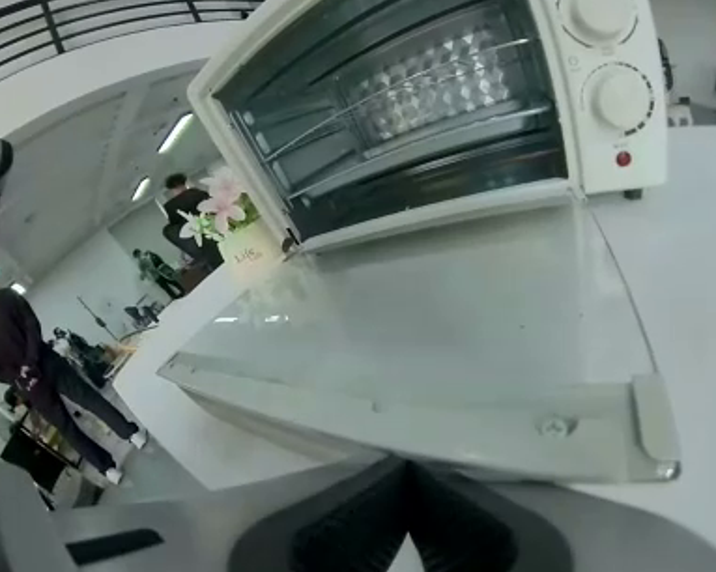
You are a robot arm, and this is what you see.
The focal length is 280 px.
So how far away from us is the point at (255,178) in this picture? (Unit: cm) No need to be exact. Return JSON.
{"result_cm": 34}
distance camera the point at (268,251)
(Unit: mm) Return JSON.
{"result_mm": 505}
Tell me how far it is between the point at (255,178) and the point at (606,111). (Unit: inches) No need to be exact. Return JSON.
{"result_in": 14}
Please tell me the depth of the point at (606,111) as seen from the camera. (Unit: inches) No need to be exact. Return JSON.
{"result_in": 5}
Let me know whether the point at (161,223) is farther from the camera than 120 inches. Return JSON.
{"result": true}
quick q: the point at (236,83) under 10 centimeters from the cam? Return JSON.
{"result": false}
